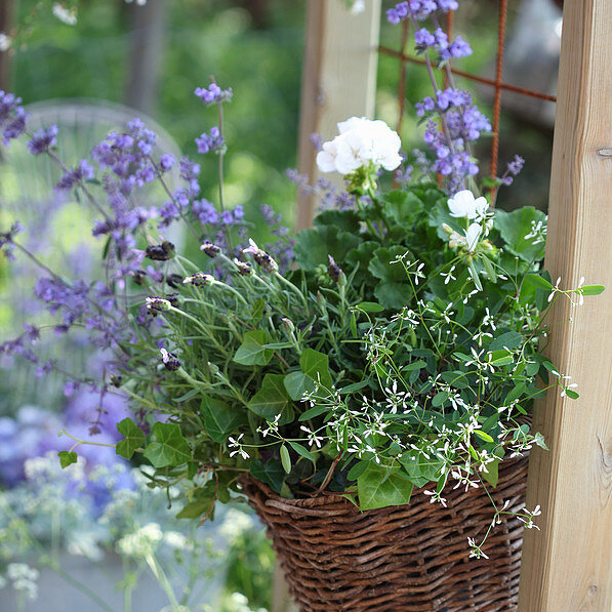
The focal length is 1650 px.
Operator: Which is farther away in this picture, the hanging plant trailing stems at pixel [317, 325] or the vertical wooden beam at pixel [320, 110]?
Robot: vertical wooden beam
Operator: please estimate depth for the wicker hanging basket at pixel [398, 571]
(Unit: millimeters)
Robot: 1741
